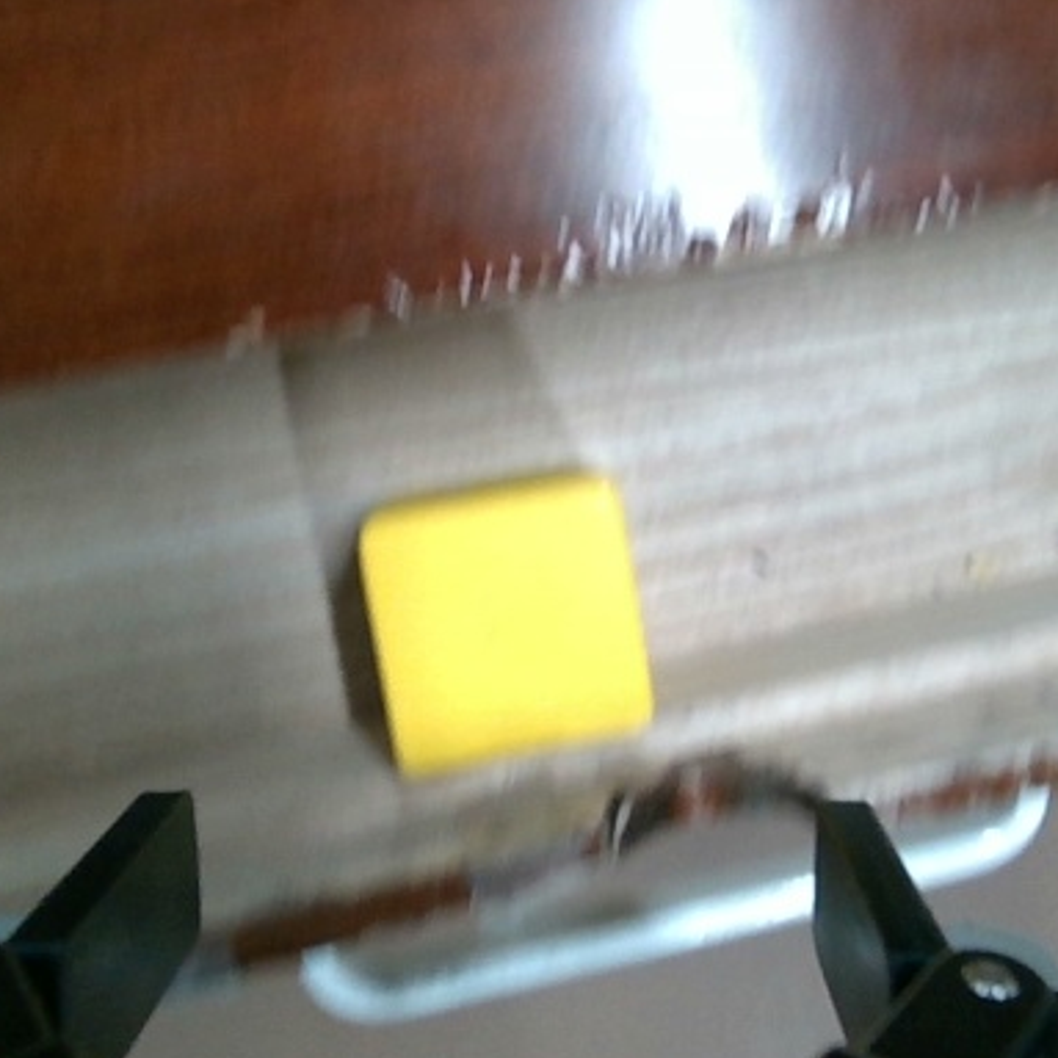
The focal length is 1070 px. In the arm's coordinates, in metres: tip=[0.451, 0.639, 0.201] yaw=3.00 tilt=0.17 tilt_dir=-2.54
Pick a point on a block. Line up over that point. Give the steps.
Block: pixel (504, 620)
Spot straight below the gripper: (502, 753)
Error right in the image ≈ 0.000 m
Error up in the image ≈ 0.025 m
Image right, in the arm's axes = (cos(yaw), sin(yaw)) = (cos(3.00), sin(3.00)) = (-0.990, 0.141)
Image up, in the arm's axes = (-sin(yaw), cos(yaw)) = (-0.141, -0.990)
Move = error right × image right + error up × image up = 0.000 × (-0.990, 0.141) + 0.025 × (-0.141, -0.990) = (-0.004, -0.025) m
New position = tip + move = (0.451, 0.639) + (-0.004, -0.025) = (0.447, 0.614) m
Distance to move = √((-0.004)² + (-0.025)²) = 0.025 m
Lined up already (within 0.02 m)? 0.025 ≥ 0.02, so no
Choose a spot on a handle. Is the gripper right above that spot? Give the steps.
Handle: pixel (664, 935)
Spot straight below the gripper: (502, 753)
Error right in the image ≈ 0.035 m
Error up in the image ≈ -0.048 m
Image right, in the arm's axes = (cos(yaw), sin(yaw)) = (cos(3.00), sin(3.00)) = (-0.990, 0.141)
Image up, in the arm's axes = (-sin(yaw), cos(yaw)) = (-0.141, -0.990)
Move = error right × image right + error up × image up = 0.035 × (-0.990, 0.141) + (-0.048) × (-0.141, -0.990) = (-0.028, 0.052) m
New position = tip + move = (0.451, 0.639) + (-0.028, 0.052) = (0.423, 0.691) m
Distance to move = √((-0.028)² + 0.052²) = 0.059 m
Lined up (within 0.02 m)? 0.059 ≥ 0.02, so no
